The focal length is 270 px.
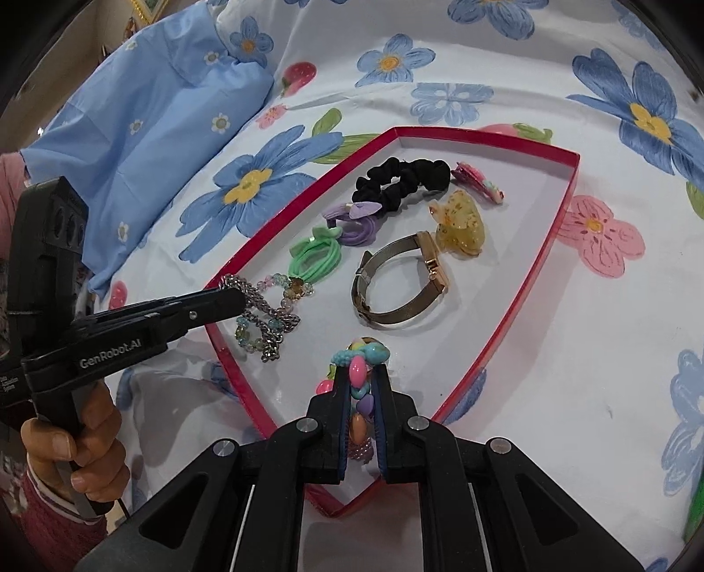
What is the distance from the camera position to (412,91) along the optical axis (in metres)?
0.286

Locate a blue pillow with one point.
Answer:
(145, 128)

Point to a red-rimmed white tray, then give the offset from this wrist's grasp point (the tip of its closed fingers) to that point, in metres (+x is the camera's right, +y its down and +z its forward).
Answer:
(545,244), offset (0.095, -0.066, -0.017)

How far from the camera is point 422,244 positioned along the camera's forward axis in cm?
15.5

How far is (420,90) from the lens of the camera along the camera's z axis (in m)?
0.280

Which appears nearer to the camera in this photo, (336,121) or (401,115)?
(401,115)

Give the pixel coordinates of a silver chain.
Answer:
(269, 317)

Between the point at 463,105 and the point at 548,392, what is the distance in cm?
33.2

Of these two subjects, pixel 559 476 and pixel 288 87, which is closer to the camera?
pixel 559 476

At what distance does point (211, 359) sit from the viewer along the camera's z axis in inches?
7.29

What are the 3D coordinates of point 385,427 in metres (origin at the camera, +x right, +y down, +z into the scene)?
(0.009, 0.039, 0.078)

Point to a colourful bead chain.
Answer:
(359, 357)

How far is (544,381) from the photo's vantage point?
0.343ft

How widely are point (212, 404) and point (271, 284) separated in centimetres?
10.8

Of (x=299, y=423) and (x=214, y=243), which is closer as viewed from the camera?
(x=299, y=423)

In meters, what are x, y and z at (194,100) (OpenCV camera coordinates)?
(-0.385, -0.474, 0.417)

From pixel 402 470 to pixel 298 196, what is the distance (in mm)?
241

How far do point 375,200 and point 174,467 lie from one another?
239 millimetres

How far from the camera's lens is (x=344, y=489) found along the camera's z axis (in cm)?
10.8

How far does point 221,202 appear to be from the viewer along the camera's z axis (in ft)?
1.146

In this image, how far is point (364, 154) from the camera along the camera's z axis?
0.864ft
